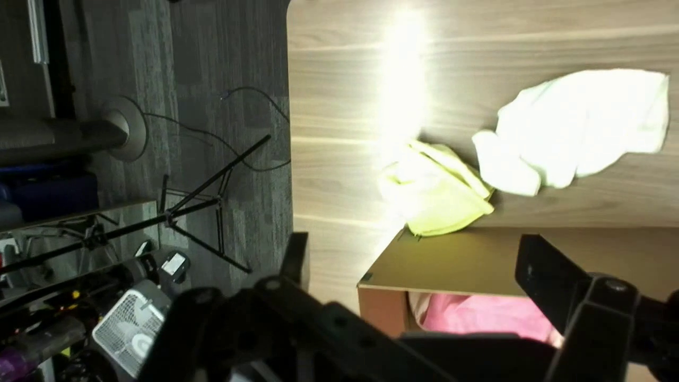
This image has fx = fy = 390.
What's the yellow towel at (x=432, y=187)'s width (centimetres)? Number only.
16.4

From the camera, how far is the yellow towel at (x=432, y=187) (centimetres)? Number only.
67.3

